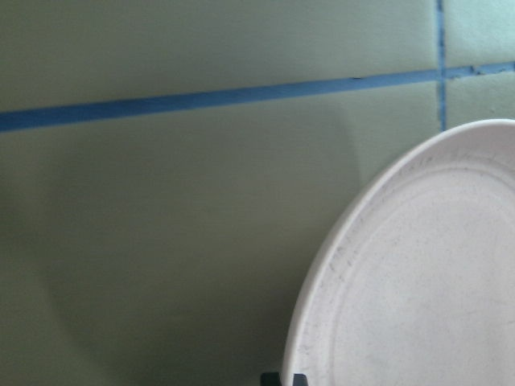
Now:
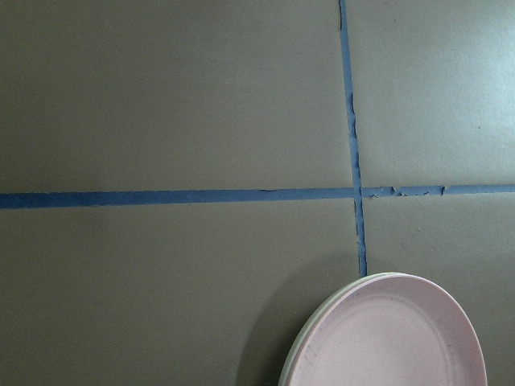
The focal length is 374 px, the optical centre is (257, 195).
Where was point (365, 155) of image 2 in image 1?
[449, 31]
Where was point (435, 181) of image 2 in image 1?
[511, 56]
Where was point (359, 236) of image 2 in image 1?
[440, 121]
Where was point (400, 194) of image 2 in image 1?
[478, 73]
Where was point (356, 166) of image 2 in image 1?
[441, 44]
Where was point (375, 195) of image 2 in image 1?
[456, 76]
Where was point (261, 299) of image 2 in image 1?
[355, 191]
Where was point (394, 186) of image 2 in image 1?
[474, 65]
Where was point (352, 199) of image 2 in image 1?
[435, 82]
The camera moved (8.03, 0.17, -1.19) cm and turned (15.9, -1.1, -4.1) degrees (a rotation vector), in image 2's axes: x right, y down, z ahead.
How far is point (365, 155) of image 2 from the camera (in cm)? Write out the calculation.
Match in image 1: (449, 31)
Lens distortion: small
With the camera's turn undone = (449, 31) rotated by (-15.9, 1.1, 4.1) degrees = (451, 156)
Shift in x = 451 - 365 = 86 px
Pixels from centre = 451 - 257 = 194 px
Depth = (focal length · move right - pixels from centre · move ahead) / shift = (374 · 8.03 - 194 · (-1.19)) / 86 = (3003.22 - (-230.86)) / 86 = 3234.08 / 86 = 37.6 cm
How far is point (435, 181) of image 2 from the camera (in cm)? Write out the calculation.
Match in image 1: (511, 56)
Lens distortion: small
With the camera's turn undone = (511, 56) rotated by (-15.9, 1.1, 4.1) degrees = (513, 182)
Shift in x = 513 - 435 = 78 px
Pixels from centre = 513 - 257 = 256 px
Depth = (focal length · move right - pixels from centre · move ahead) / shift = (374 · 8.03 - 256 · (-1.19)) / 78 = (3003.22 - (-304.64)) / 78 = 3307.86 / 78 = 42.4 cm
